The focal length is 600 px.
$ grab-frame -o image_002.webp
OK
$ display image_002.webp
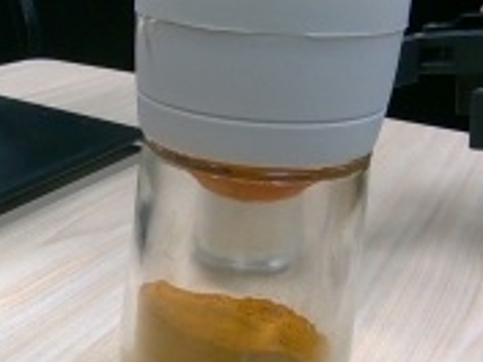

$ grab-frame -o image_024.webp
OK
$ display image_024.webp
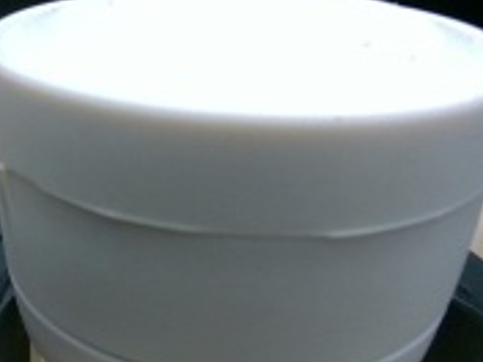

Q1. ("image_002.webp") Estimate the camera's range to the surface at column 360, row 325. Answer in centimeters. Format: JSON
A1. {"value_cm": 24.2}

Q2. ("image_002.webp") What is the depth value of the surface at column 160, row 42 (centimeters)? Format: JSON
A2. {"value_cm": 11.6}

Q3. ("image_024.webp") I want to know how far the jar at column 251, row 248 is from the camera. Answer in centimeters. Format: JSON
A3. {"value_cm": 4.5}

